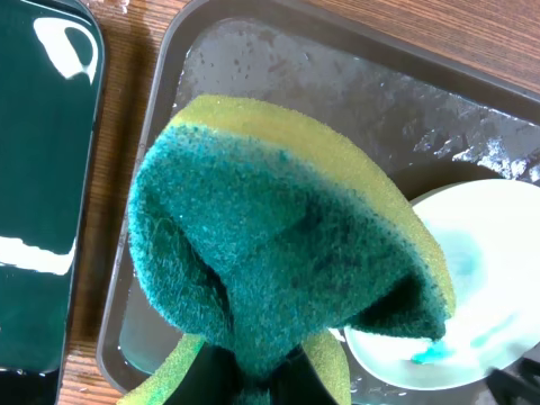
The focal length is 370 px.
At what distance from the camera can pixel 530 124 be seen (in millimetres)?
259

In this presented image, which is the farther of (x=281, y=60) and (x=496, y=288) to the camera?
(x=496, y=288)

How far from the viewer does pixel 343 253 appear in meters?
0.068

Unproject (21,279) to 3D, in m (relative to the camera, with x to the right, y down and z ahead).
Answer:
(-0.170, 0.053, 0.241)

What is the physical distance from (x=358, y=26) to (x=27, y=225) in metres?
0.239

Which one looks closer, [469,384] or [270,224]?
[270,224]

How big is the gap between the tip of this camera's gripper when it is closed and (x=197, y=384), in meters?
0.036

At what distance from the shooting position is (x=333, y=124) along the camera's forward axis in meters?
0.237

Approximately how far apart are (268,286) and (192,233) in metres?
0.018

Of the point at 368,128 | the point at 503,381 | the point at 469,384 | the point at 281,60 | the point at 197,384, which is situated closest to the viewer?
the point at 197,384

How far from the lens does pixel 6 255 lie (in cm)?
23.4

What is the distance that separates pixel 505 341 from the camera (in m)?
0.320

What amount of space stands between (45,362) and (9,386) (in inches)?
1.04

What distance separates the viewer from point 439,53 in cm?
23.3

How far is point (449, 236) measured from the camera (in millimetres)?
277

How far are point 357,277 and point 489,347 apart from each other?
321 millimetres

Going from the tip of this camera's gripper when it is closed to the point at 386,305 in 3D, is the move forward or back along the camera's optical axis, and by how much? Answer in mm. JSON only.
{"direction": "back", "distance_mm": 20}

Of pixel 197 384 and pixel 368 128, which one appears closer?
pixel 197 384

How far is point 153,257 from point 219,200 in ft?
0.058

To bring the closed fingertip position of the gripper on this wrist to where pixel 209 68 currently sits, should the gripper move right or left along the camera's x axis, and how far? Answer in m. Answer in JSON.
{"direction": "left", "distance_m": 0.031}

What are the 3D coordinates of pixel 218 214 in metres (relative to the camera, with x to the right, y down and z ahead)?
(-0.010, 0.002, 0.068)

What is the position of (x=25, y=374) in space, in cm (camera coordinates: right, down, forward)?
(-18.5, 13.0, 26.5)

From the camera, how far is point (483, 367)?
32.1cm

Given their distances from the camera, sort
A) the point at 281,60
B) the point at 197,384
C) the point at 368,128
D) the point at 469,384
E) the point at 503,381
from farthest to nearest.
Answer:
the point at 469,384
the point at 503,381
the point at 368,128
the point at 281,60
the point at 197,384

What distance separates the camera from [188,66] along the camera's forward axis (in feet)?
0.695

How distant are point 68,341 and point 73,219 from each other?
0.336ft

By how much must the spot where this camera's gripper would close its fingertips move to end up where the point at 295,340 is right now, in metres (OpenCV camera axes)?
(0.010, -0.007, -0.024)
